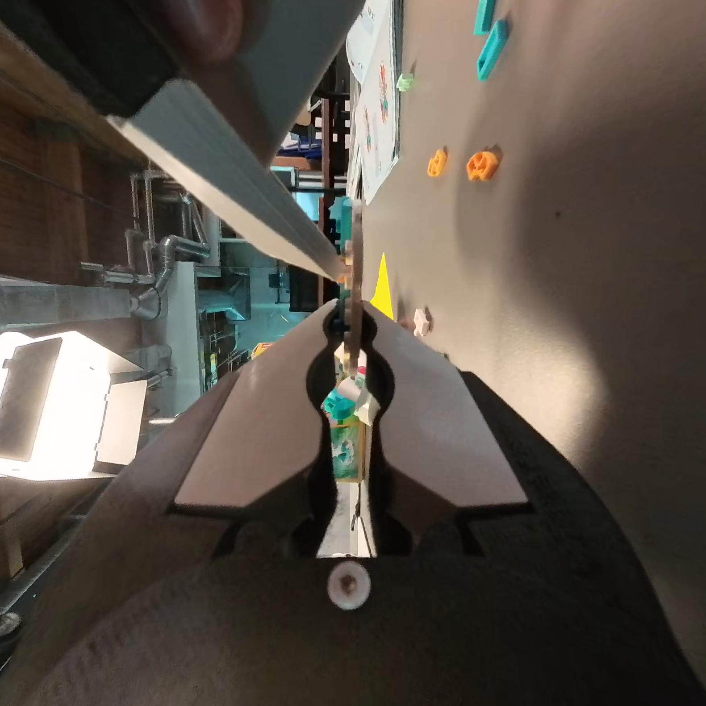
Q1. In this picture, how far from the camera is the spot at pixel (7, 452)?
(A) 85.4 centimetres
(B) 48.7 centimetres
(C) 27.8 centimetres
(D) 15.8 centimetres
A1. (B)

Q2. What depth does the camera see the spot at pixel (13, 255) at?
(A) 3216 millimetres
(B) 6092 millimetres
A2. (A)

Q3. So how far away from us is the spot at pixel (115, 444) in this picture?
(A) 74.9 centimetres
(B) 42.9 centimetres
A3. (A)

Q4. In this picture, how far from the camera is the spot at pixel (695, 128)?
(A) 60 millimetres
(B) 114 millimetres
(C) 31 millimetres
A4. (A)

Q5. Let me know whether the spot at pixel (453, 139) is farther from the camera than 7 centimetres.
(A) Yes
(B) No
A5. (A)

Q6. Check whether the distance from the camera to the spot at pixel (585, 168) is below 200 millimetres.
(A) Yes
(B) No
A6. (A)

